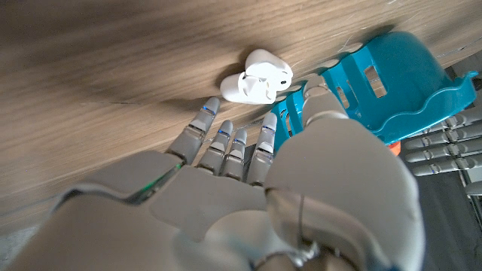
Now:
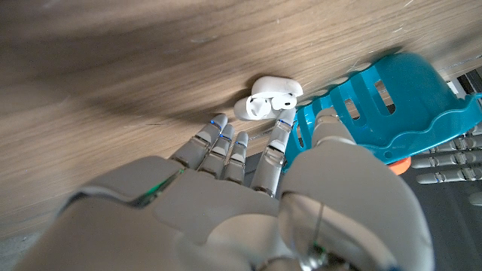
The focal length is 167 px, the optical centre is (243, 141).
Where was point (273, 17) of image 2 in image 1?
out of view
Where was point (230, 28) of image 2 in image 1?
out of view
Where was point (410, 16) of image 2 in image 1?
out of view
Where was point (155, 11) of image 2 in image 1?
out of view
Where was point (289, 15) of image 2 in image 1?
out of view
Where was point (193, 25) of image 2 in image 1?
out of view
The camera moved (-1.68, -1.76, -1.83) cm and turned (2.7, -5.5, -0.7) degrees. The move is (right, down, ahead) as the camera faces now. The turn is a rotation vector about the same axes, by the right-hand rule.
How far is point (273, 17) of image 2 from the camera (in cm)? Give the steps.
Same point in image 1: out of view, so can't triangulate
Depth by eye ≈ 7.9 cm
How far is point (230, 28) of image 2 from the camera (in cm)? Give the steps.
Same point in image 1: out of view, so can't triangulate
Depth by eye ≈ 7.7 cm
